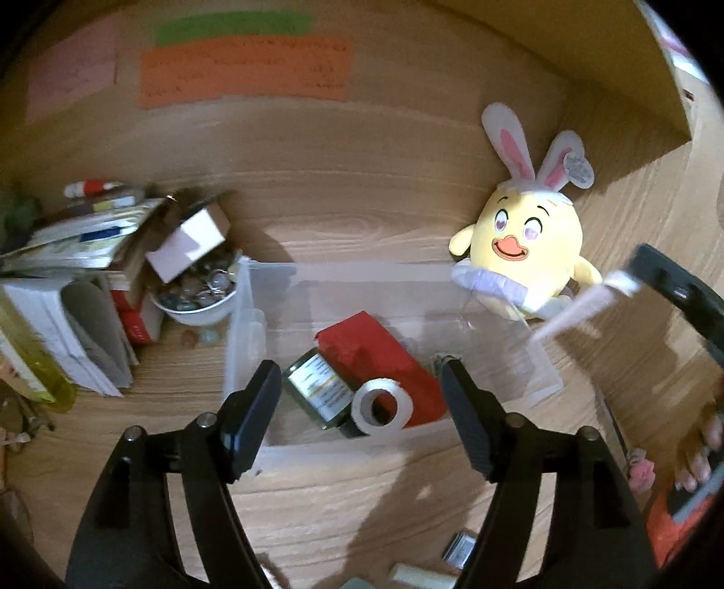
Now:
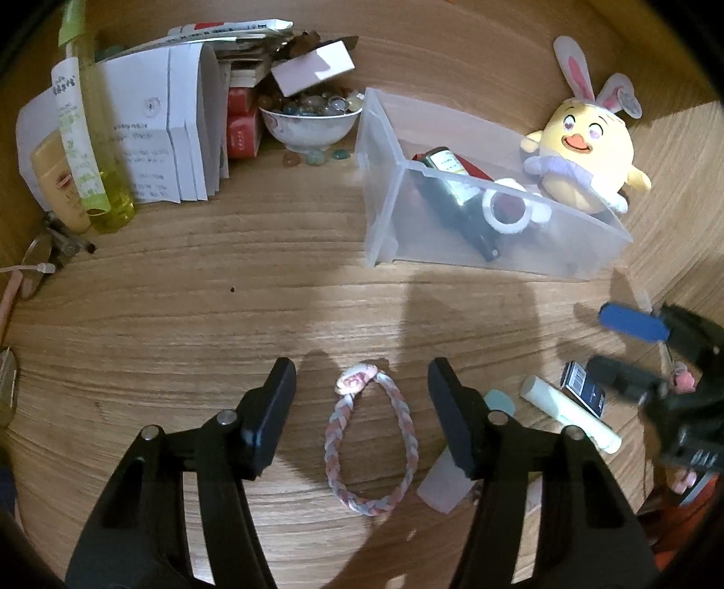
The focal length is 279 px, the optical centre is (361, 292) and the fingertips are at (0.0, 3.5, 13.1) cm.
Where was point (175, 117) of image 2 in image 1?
[69, 347]
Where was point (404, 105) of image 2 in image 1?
[283, 274]
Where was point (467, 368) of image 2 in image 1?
[335, 559]
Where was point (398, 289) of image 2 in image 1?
[275, 497]
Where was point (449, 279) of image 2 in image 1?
[327, 480]
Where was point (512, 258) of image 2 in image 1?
[399, 442]
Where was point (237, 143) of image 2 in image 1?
[136, 334]
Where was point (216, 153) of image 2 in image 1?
[118, 353]
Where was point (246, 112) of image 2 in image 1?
[134, 309]
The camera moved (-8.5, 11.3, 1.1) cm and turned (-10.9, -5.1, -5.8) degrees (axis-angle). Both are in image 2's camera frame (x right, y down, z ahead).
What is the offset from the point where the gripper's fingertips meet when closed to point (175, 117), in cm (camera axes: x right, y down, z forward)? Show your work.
Match in image 1: (69, 347)
Lens distortion: too large to triangulate
Depth by eye ≈ 12.8 cm
Right of the camera ≈ -12.5 cm
Down from the camera ≈ -11.8 cm
From the fingertips = (right, down, depth) - fingertips = (-12.5, -11.8, 12.8) - (0.0, 3.5, 13.1) = (-12.5, -15.3, -0.3) cm
If I closed now, would that point be between the fingertips? no
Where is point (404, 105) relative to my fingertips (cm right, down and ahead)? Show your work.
Match in image 1: (283, 274)
Lens distortion: too large to triangulate
Depth by eye ≈ 22.4 cm
Right of the camera ≈ 4.2 cm
Down from the camera ≈ -18.2 cm
From the fingertips = (right, down, depth) - fingertips = (4.2, -18.2, 22.4) - (0.0, 3.5, 13.1) = (4.2, -21.7, 9.3) cm
If I closed now, would that point be between the fingertips? no
